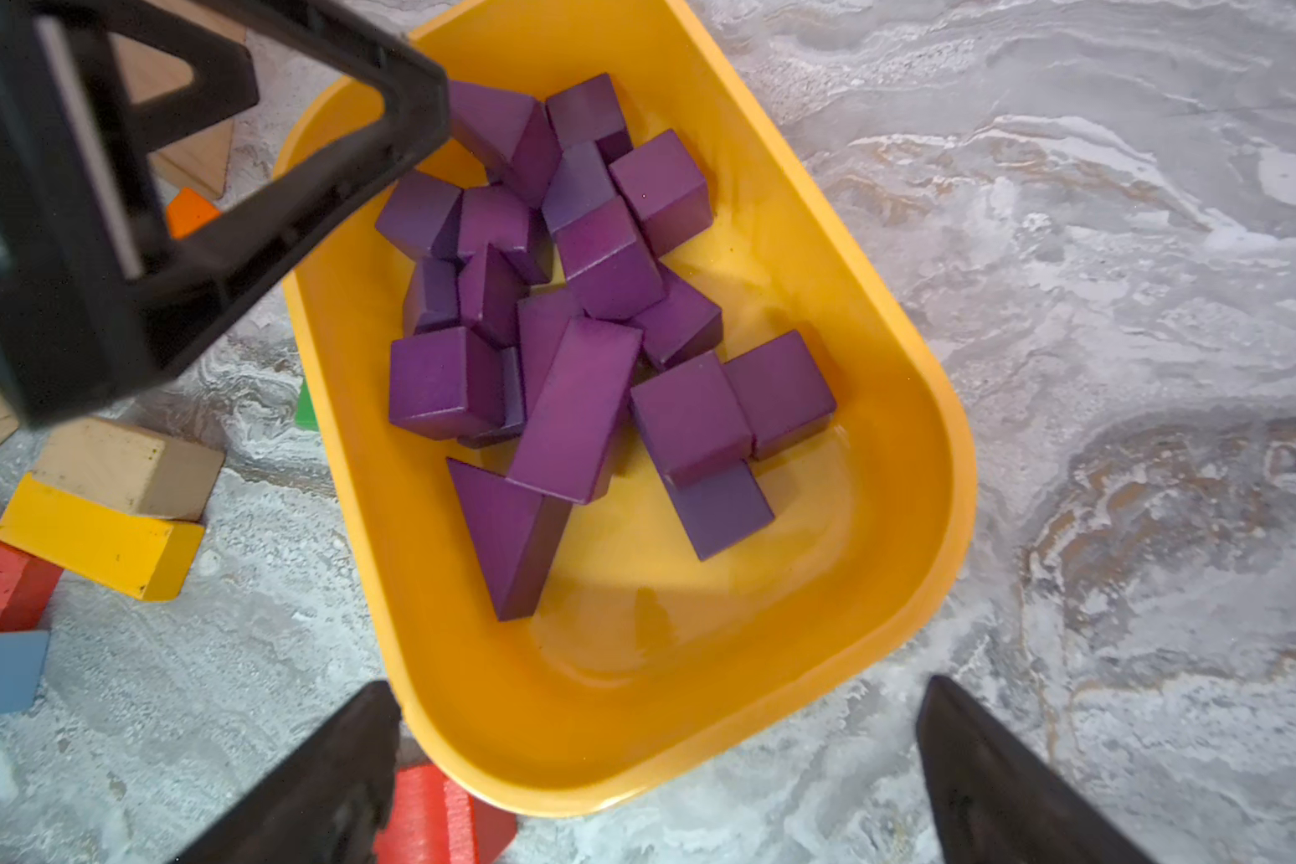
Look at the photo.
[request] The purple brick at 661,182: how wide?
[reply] 0.029m.
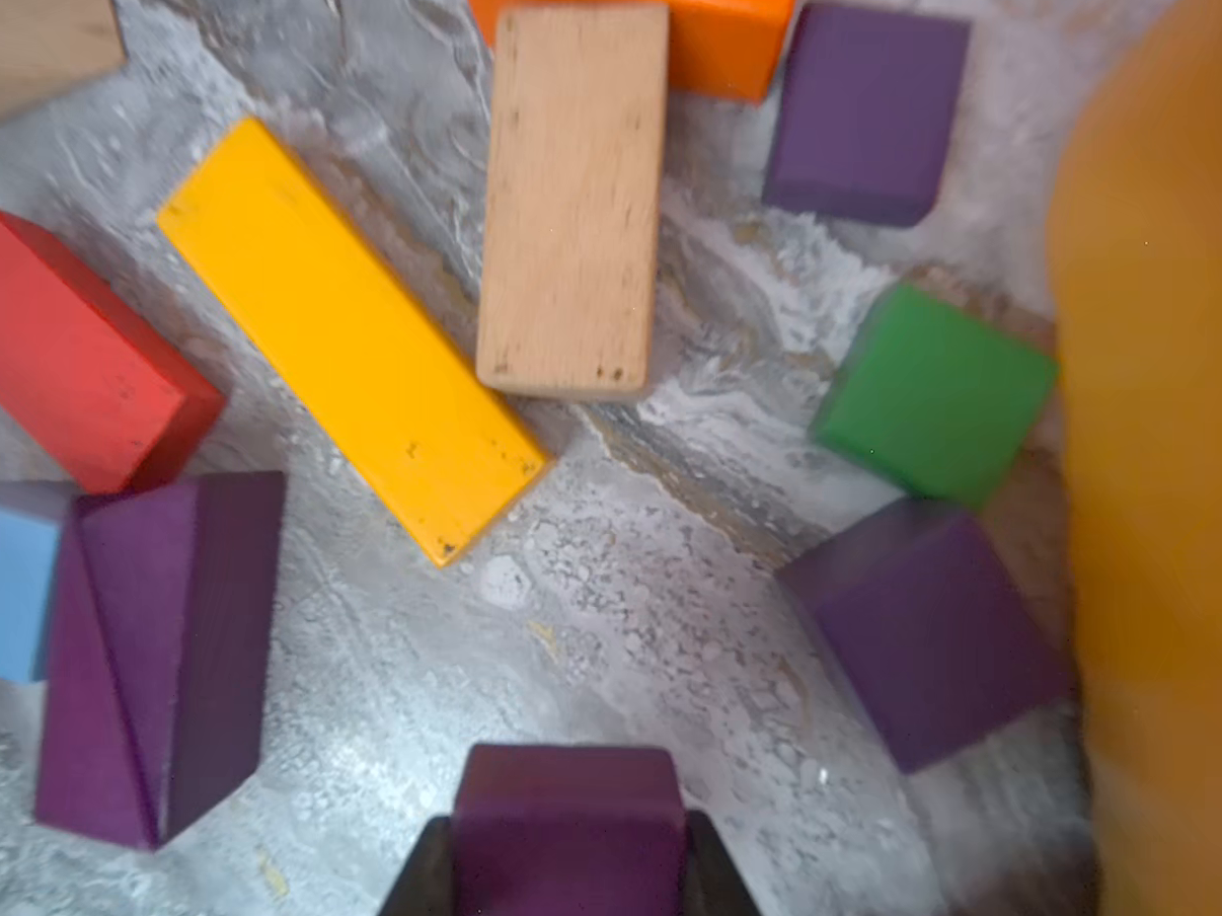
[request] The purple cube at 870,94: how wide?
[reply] 0.030m.
